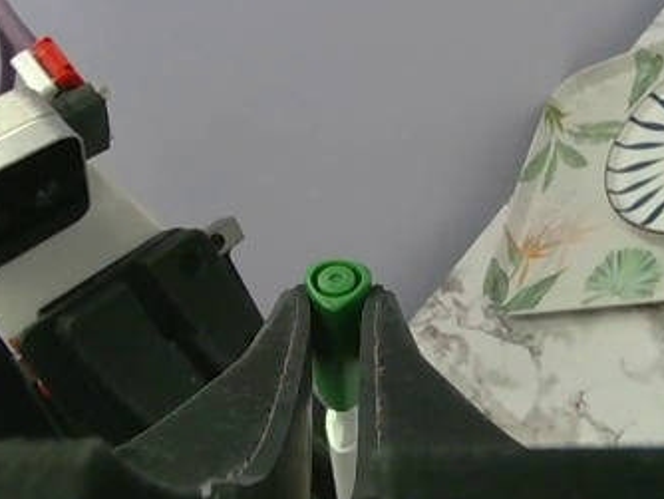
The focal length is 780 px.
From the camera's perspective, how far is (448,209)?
0.83m

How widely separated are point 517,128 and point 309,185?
23.8 cm

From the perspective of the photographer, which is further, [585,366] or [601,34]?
[601,34]

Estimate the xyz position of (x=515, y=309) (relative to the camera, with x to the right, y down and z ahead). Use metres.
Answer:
(0.165, 0.053, 0.696)

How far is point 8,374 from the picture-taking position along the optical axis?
0.32 metres

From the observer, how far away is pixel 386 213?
807mm

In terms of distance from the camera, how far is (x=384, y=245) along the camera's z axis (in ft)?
2.68

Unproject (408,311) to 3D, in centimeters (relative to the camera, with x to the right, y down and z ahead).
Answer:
(8.4, 6.6, 84.7)

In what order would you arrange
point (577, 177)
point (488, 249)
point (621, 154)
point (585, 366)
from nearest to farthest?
1. point (585, 366)
2. point (621, 154)
3. point (577, 177)
4. point (488, 249)

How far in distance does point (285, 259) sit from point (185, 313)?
55.8 centimetres

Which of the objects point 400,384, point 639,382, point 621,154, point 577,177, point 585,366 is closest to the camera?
point 400,384

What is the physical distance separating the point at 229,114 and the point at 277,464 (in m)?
0.66

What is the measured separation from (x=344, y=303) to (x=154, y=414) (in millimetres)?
104

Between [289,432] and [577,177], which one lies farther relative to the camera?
[577,177]

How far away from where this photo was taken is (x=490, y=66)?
794 mm

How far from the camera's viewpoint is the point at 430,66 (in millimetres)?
774

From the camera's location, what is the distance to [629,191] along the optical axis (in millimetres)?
649

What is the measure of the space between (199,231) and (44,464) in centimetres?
20.3

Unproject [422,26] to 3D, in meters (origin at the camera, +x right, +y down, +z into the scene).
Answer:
(0.090, -0.220, 0.759)

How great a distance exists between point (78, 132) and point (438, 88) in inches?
23.55

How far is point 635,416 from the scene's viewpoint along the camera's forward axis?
545 millimetres

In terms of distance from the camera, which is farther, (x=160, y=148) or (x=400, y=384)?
(x=160, y=148)

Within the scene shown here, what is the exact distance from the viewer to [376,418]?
8.8 centimetres
